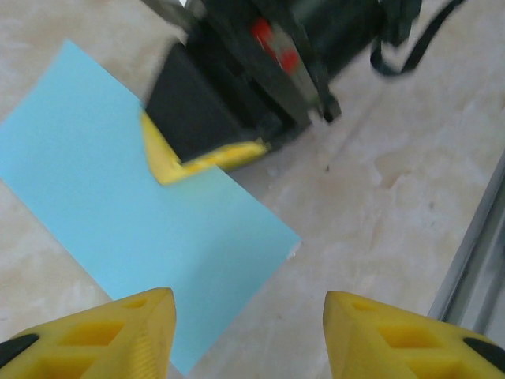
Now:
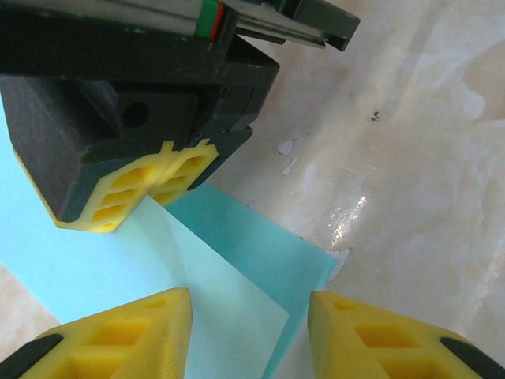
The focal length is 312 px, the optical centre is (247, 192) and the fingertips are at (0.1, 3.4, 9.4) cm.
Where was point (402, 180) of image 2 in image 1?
[335, 209]
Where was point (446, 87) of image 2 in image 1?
[365, 164]
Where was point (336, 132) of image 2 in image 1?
[304, 172]
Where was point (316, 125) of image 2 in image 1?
[293, 165]
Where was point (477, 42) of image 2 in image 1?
[383, 146]
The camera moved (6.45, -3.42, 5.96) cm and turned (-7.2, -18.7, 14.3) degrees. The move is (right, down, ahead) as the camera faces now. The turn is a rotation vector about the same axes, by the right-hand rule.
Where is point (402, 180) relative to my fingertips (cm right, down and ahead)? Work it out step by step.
In image 1: (335, 209)
Lens distortion: small
With the camera's turn undone = (335, 209) rotated by (7.2, 18.7, -14.3) degrees = (457, 129)
Parallax in x = 457 - 402 = 55 px
Pixels from centre = 457 - 247 = 210 px
Depth = (focal length · move right - pixels from centre · move ahead) / parallax = (312 · 6.45 - 210 · 5.96) / 55 = (2012.4 - 1251.6) / 55 = 760.8 / 55 = 13.8 cm
Right of the camera = (x - centre x) · depth / focal length = (402 - 247) · 13.8 / 312 = 6.9 cm
Down from the camera = (y - centre y) · depth / focal length = (180 - 192) · 13.8 / 312 = -0.5 cm
From the fingertips = (right, down, depth) - fingertips = (6.9, -0.5, 13.8) - (0.1, 3.4, 9.4) = (6.8, -3.9, 4.4) cm
Would closing now pinch that exact spot? no
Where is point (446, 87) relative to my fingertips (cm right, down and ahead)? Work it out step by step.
In image 1: (365, 164)
Lens distortion: small
With the camera's turn undone = (365, 164) rotated by (7.2, 18.7, -14.3) degrees = (488, 64)
Parallax in x = 488 - 446 = 42 px
Pixels from centre = 488 - 247 = 241 px
Depth = (focal length · move right - pixels from centre · move ahead) / parallax = (312 · 6.45 - 241 · 5.96) / 42 = (2012.4 - 1436.36) / 42 = 576.04 / 42 = 13.7 cm
Right of the camera = (x - centre x) · depth / focal length = (446 - 247) · 13.7 / 312 = 8.7 cm
Down from the camera = (y - centre y) · depth / focal length = (87 - 192) · 13.7 / 312 = -4.6 cm
From the fingertips = (right, down, depth) - fingertips = (8.7, -4.6, 13.7) - (0.1, 3.4, 9.4) = (8.6, -8.0, 4.3) cm
Would closing now pinch that exact spot? no
